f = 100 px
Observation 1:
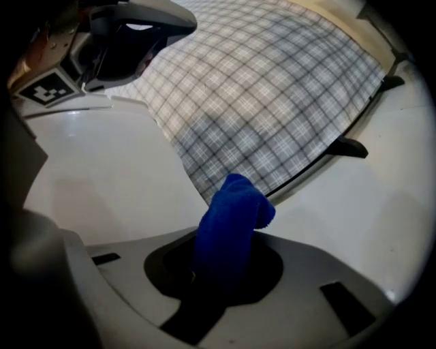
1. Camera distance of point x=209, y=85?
about 28.4 cm
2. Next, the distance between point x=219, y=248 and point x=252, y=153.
about 28.0 cm
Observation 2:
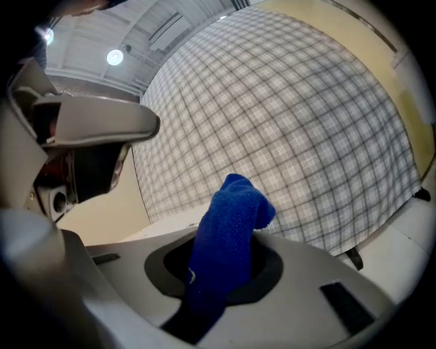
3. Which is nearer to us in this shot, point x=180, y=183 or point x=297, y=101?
point x=297, y=101
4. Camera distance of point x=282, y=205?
about 31.9 cm
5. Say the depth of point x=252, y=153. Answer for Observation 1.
about 29.6 cm
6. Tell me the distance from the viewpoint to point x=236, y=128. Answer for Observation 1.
about 29.5 cm
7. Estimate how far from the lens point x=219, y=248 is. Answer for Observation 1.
about 6.1 cm
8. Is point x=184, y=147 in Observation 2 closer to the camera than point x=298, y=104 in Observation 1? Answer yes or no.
no
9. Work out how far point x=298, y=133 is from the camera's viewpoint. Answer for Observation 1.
about 23.5 cm
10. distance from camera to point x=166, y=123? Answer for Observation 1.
about 36.9 cm
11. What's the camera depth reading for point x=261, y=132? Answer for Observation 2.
about 33.7 cm
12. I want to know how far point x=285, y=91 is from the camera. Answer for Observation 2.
about 27.7 cm
